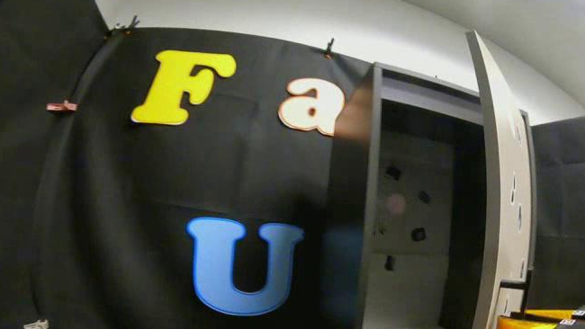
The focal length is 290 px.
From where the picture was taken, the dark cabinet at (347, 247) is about 46.2 cm away.
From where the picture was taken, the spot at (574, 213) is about 77.9 cm away.
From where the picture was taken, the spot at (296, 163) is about 86.6 cm away.
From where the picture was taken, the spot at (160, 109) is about 80.5 cm away.
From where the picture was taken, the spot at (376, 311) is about 63.9 cm away.
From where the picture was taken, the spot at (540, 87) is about 144.0 cm away.
